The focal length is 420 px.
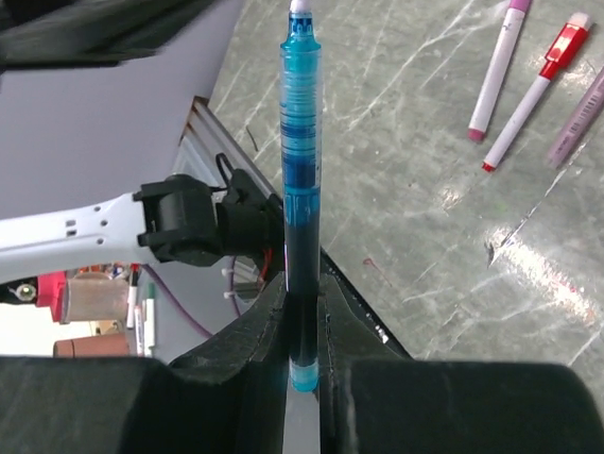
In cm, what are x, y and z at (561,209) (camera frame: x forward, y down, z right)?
(26.7, -1.1, 17.2)

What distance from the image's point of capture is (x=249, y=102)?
0.572 m

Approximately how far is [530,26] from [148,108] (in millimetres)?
557

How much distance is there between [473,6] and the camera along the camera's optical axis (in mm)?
323

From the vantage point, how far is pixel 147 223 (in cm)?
41.4

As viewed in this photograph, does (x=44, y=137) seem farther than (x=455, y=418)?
Yes

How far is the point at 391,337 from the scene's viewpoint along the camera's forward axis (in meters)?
0.372

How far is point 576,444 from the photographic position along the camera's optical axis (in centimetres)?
2.9

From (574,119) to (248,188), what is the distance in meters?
0.377

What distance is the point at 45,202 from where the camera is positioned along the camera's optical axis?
672 mm

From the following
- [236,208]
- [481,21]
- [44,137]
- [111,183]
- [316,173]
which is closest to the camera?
[316,173]

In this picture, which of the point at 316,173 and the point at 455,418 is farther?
the point at 316,173

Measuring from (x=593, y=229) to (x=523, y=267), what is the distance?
5.0cm

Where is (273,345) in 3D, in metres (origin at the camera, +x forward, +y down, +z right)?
(0.084, 0.024, -0.006)

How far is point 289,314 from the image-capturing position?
0.112 m

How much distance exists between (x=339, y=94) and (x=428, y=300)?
23.1 cm

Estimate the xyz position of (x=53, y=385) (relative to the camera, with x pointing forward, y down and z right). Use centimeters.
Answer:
(3.3, 1.3, -2.0)

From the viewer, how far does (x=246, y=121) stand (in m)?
0.577

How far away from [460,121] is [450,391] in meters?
0.333

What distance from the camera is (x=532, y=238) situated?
0.922 ft

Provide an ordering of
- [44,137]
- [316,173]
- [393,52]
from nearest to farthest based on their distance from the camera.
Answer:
[316,173] → [393,52] → [44,137]

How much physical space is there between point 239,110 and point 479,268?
411 mm

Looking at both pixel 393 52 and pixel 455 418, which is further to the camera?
pixel 393 52
